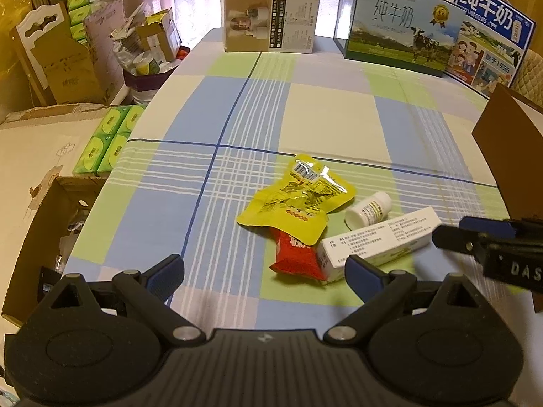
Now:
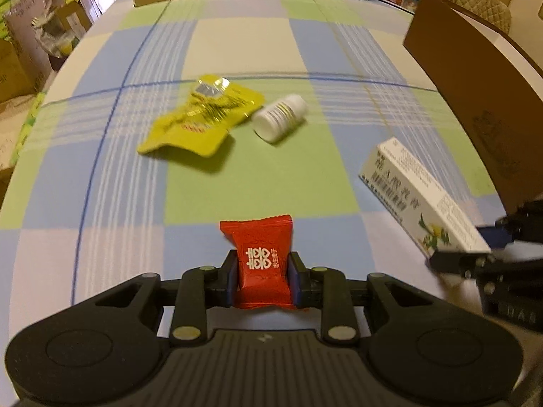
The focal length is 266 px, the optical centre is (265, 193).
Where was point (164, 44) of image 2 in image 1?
[259, 105]
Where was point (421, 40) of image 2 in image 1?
[489, 133]
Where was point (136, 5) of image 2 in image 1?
[227, 49]
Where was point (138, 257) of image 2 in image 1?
[232, 320]
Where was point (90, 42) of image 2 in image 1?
[180, 81]
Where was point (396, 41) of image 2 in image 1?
[466, 129]
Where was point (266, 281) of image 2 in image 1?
hidden
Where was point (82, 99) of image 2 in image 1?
[176, 146]
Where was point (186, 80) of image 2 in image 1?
[283, 153]
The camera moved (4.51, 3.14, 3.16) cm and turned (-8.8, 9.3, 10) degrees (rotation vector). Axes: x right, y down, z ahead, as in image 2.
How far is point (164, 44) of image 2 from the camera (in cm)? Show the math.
Match in image 1: (259, 105)
Lens distortion: too large to triangulate
Depth ≈ 30.0 cm
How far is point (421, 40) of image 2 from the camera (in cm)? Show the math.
Match in image 1: (489, 133)
Lens distortion: too large to triangulate
Depth ≈ 31.2 cm
